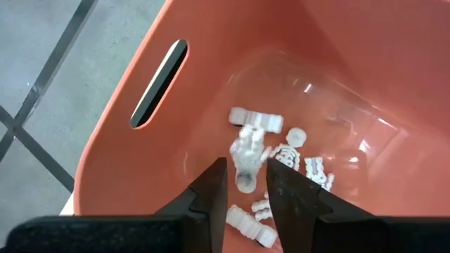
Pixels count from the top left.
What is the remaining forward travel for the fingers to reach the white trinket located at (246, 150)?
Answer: The approach depth from the fingertips to the white trinket located at (246, 150) is about 3.4 centimeters.
